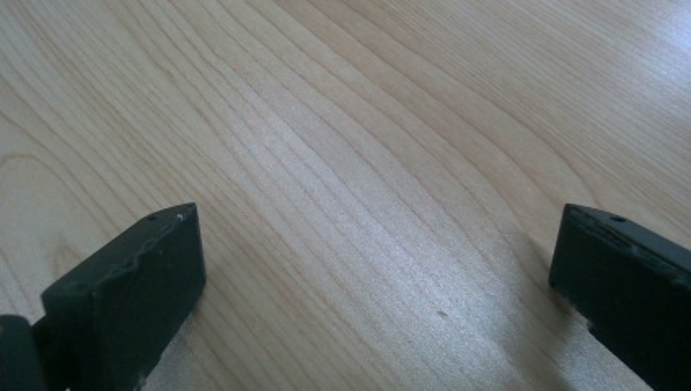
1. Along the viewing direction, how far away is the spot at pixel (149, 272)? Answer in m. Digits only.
0.064
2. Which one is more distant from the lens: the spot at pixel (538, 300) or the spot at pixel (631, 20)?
spot at pixel (631, 20)
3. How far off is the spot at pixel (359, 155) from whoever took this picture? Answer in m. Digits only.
0.115
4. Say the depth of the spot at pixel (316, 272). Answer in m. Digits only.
0.098
